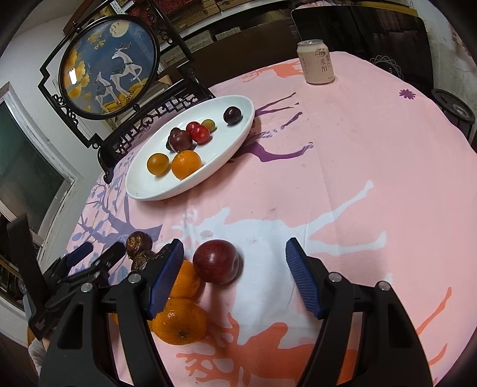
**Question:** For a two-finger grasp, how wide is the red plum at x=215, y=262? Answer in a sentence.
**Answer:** The red plum at x=215, y=262 is approximately 3.8cm in width.

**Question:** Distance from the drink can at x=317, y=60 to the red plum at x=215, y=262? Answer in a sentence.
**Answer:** Going straight from the red plum at x=215, y=262 to the drink can at x=317, y=60 covers 36.2cm.

